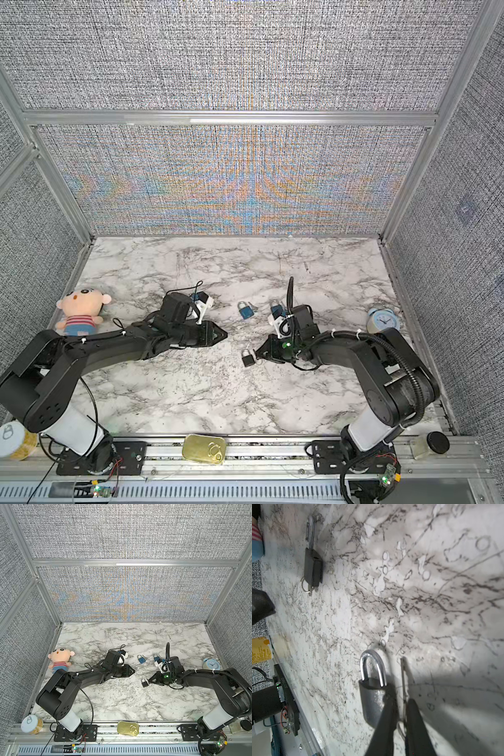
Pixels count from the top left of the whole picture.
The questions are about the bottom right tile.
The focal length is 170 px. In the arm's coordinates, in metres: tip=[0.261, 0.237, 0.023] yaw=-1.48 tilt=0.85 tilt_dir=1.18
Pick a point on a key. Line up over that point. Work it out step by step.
Key: pixel (404, 677)
Where the gripper would land: (413, 699)
Offset right in the picture ≈ -0.008 m
Offset up in the picture ≈ 0.012 m
Picture right, in the arm's axes = (cos(yaw), sin(yaw)) = (cos(-1.48), sin(-1.48)) = (0.091, -0.996)
Picture up, in the arm's axes = (-sin(yaw), cos(yaw)) = (0.996, 0.091)
Move = offset right × picture right + offset up × picture up = -0.008 × (0.091, -0.996) + 0.012 × (0.996, 0.091) = (0.011, 0.009) m
New position = tip + move = (0.261, 0.237) + (0.011, 0.009) = (0.272, 0.246) m
Length of the move = √(0.011² + 0.009²) = 0.014 m
Already lined up (within 0.02 m)? 0.014 < 0.02, so yes
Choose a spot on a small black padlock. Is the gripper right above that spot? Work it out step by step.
Small black padlock: pixel (374, 703)
Where the gripper would land: (413, 699)
Offset right in the picture ≈ -0.024 m
Offset up in the picture ≈ -0.007 m
Picture right, in the arm's axes = (cos(yaw), sin(yaw)) = (cos(-1.48), sin(-1.48)) = (0.091, -0.996)
Picture up, in the arm's axes = (-sin(yaw), cos(yaw)) = (0.996, 0.091)
Move = offset right × picture right + offset up × picture up = -0.024 × (0.091, -0.996) + (-0.007) × (0.996, 0.091) = (-0.009, 0.023) m
New position = tip + move = (0.261, 0.237) + (-0.009, 0.023) = (0.252, 0.260) m
Length of the move = √((-0.009)² + 0.023²) = 0.025 m
Lined up (within 0.02 m)? 0.025 ≥ 0.02, so no
